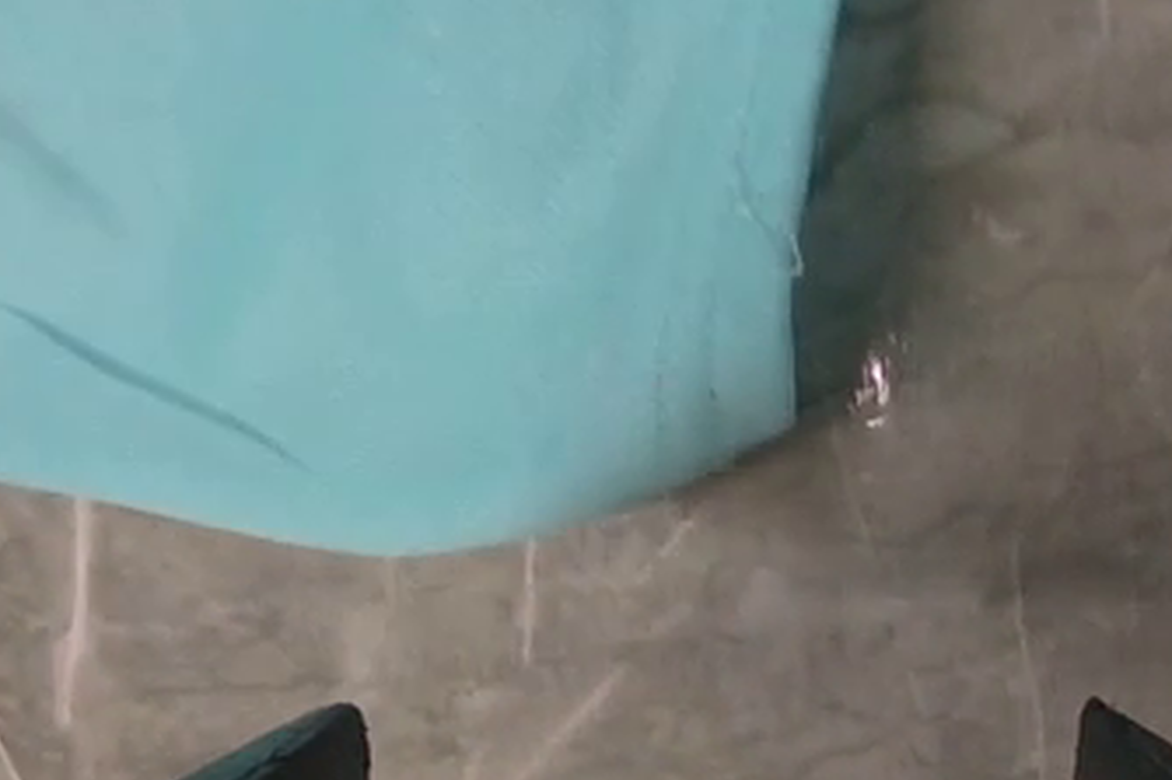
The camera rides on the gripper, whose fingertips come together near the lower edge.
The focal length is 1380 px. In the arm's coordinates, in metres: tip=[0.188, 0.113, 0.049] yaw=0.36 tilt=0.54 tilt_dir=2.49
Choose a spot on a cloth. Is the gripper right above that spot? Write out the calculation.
Cloth: pixel (271, 138)
Going straight down, the gripper lands at: (819, 593)
Error right in the image ≈ -0.076 m
Error up in the image ≈ 0.056 m
Image right, in the arm's axes = (cos(yaw), sin(yaw)) = (cos(0.36), sin(0.36)) = (0.936, 0.352)
Image up, in the arm's axes = (-sin(yaw), cos(yaw)) = (-0.352, 0.936)
Move = error right · image right + error up · image up = -0.076 · (0.936, 0.352) + 0.056 · (-0.352, 0.936) = (-0.091, 0.026) m
New position = tip + move = (0.188, 0.113) + (-0.091, 0.026) = (0.097, 0.139) m
Length of the move = √((-0.091)² + 0.026²) = 0.095 m
Lined up (within 0.02 m)? 0.095 ≥ 0.02, so no
